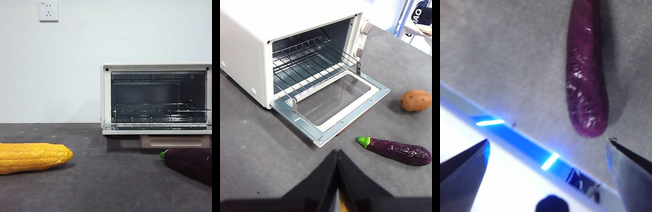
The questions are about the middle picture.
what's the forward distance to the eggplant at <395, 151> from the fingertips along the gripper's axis Roughly 31.2 centimeters
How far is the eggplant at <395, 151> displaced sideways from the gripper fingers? Right: 12.7 centimeters
